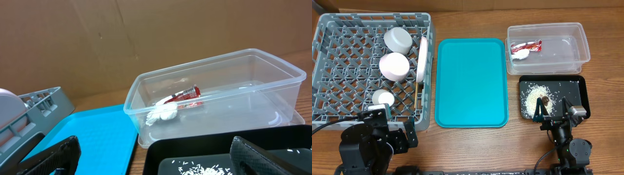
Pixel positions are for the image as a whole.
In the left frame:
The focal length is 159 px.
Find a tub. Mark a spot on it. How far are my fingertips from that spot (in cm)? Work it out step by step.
Where the fingertips would meet: pixel (154, 145), depth ≈ 9.5 cm
Tub: pixel (273, 92), depth ≈ 25.5 cm
Forward = object depth - fingertip depth = 25.5 - 9.5 = 16.0 cm
Right of the fingertips ≈ 19.3 cm
Down from the fingertips ≈ -2.5 cm
Total distance = sqrt(forward^2 + right^2 + down^2) = sqrt(16.0^2 + 19.3^2 + (-2.5)^2) = 25.2 cm
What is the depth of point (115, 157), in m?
0.34
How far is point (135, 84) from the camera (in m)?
0.40
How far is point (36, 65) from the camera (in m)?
0.67
